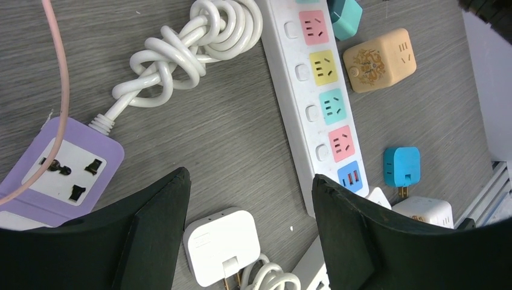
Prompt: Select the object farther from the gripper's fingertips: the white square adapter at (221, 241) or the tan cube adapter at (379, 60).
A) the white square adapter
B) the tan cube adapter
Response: B

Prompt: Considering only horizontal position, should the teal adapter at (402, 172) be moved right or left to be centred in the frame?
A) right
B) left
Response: B

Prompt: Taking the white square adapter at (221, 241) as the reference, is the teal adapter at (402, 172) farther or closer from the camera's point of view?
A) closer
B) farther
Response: B

